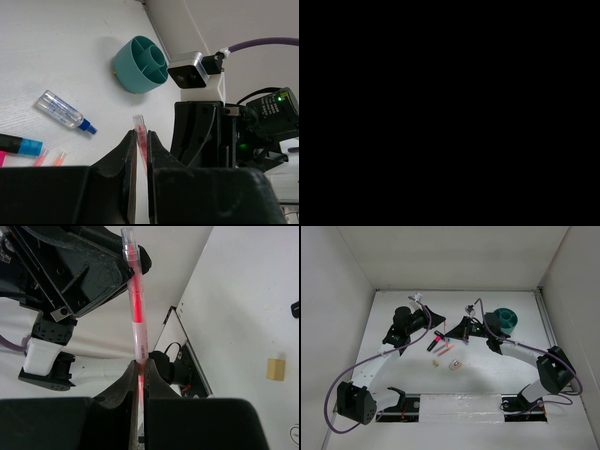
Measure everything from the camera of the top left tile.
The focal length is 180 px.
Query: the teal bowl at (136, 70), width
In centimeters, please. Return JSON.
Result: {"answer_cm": 14.5}
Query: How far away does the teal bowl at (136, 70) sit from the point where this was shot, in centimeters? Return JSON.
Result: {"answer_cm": 45.7}
